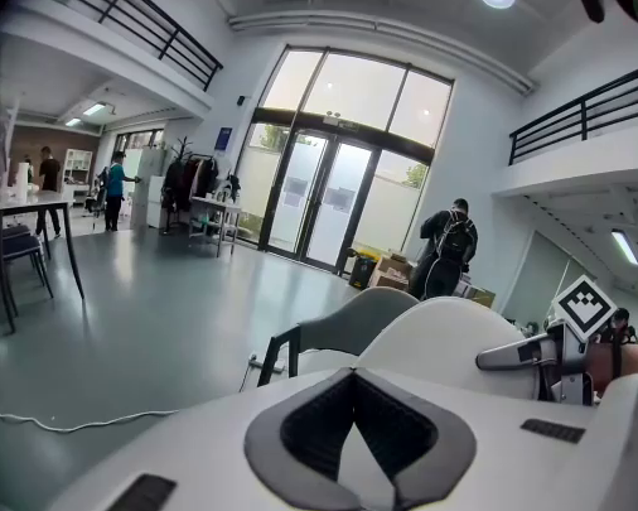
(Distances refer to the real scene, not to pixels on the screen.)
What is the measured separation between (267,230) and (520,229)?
4740 millimetres

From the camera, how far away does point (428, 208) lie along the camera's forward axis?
9.079ft

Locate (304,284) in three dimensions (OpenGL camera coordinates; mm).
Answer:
(-206, -401, -2644)

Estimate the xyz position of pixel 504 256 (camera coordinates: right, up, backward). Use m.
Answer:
(3.315, 0.070, -2.477)

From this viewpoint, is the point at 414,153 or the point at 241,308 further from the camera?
the point at 414,153

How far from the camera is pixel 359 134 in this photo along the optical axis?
3.10 m

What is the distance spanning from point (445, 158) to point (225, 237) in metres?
4.20

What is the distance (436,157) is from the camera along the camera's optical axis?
265.8 cm

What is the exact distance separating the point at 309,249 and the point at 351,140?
211.1cm

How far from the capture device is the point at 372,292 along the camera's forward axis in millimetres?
635

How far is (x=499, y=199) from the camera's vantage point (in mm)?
2402

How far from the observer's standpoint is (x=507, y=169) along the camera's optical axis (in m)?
2.06

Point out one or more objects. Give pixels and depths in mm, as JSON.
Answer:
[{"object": "cushion", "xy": [445, 334], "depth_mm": 227}]

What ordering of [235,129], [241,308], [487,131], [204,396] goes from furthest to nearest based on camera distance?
[235,129] → [487,131] → [241,308] → [204,396]

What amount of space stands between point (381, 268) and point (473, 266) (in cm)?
172.9

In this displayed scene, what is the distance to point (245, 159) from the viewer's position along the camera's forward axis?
3.64 metres

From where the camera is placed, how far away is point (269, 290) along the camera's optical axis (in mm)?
2174

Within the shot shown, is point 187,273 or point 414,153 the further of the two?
point 414,153
